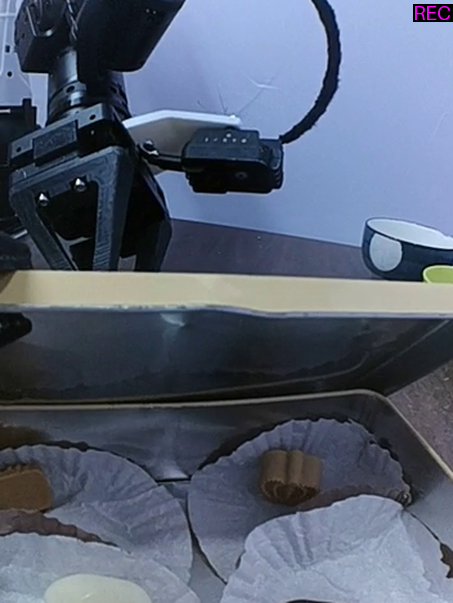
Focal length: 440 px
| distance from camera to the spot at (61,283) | 3in |
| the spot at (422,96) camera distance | 22in |
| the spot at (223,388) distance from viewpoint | 6in |
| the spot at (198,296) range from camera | 4in |
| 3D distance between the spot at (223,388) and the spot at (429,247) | 13in |
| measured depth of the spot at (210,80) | 23in |
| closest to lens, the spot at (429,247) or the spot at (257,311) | the spot at (257,311) |
